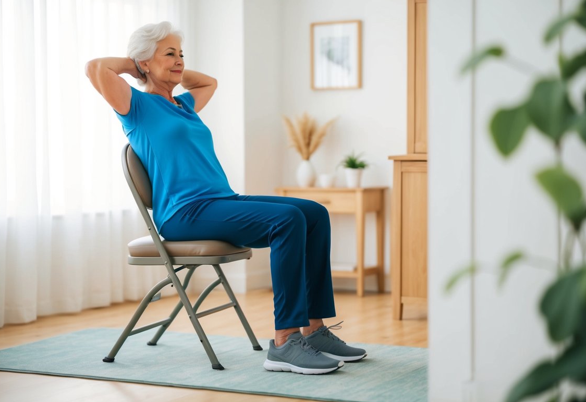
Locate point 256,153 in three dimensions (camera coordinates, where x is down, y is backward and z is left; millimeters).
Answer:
(-309, -4873, 239)

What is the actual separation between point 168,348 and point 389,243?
2.13 m

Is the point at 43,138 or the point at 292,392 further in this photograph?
the point at 43,138

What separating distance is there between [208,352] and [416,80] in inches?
74.2

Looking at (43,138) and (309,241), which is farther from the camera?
(43,138)

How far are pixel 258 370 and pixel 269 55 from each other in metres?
2.83

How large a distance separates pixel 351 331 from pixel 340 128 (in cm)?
187

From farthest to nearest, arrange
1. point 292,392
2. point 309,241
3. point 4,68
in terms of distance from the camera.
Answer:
1. point 4,68
2. point 309,241
3. point 292,392

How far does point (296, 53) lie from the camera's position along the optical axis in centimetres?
509

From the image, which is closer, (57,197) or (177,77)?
(177,77)

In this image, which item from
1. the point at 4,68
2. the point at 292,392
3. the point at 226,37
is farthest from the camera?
the point at 226,37

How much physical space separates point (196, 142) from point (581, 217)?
77.3 inches

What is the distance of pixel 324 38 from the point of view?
4.96 m

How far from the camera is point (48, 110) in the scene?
12.8 feet

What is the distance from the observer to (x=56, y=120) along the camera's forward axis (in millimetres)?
3938

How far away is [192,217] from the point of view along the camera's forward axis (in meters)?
2.70

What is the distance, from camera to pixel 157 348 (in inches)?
120

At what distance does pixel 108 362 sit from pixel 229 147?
222cm

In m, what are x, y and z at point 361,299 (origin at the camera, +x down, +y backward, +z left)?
(0.59, -4.48, -0.41)

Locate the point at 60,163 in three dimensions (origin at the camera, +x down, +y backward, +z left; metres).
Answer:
(-0.20, -3.98, 1.24)

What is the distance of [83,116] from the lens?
13.5 feet

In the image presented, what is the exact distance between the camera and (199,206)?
8.89 ft

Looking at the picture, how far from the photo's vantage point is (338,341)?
278 centimetres
